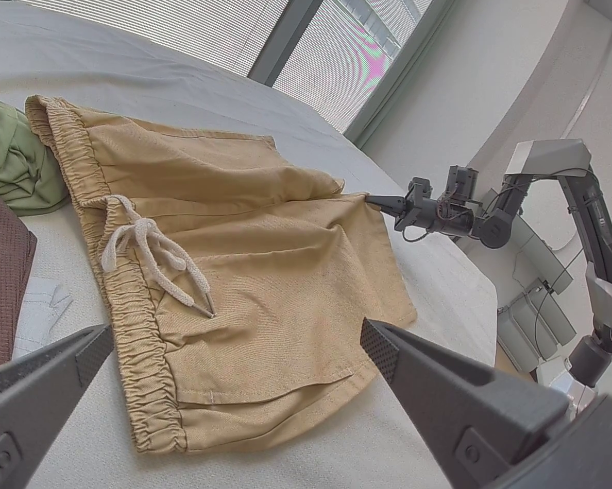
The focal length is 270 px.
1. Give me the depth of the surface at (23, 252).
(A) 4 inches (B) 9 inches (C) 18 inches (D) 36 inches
A
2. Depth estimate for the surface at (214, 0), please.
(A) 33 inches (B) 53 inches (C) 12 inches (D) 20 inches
A
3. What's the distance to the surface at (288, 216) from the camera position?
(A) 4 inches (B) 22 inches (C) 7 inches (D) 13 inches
D
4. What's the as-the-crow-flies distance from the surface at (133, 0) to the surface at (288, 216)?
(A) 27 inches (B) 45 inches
B
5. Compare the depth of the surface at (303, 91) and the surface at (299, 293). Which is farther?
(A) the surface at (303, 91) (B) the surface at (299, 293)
A
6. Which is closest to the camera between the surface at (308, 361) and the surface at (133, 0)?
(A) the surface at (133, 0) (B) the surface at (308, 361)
B
